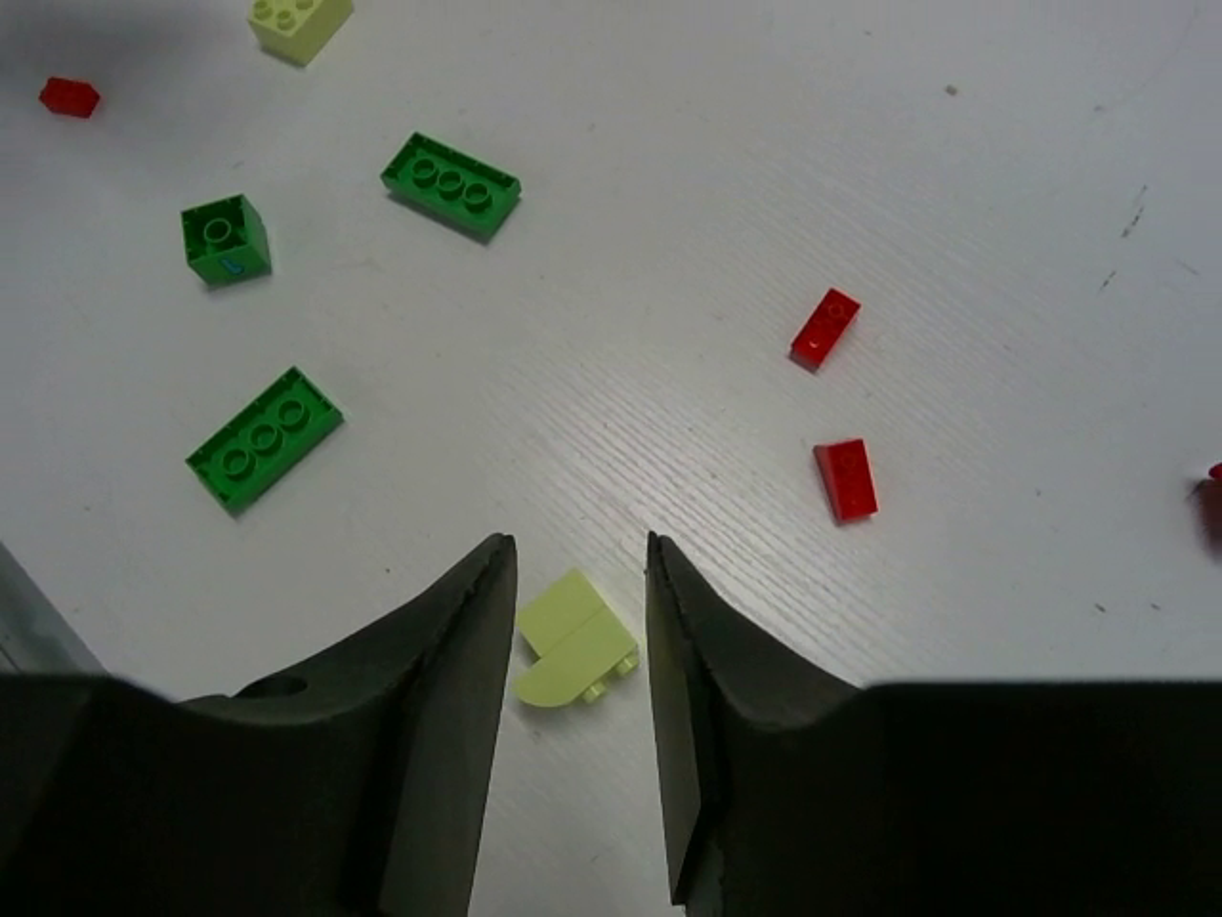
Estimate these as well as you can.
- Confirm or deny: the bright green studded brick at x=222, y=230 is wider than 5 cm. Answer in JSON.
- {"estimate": false}
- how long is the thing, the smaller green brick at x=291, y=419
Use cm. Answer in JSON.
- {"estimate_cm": 6.4}
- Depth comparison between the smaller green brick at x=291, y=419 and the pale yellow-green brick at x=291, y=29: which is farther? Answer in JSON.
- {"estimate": "pale yellow-green brick"}
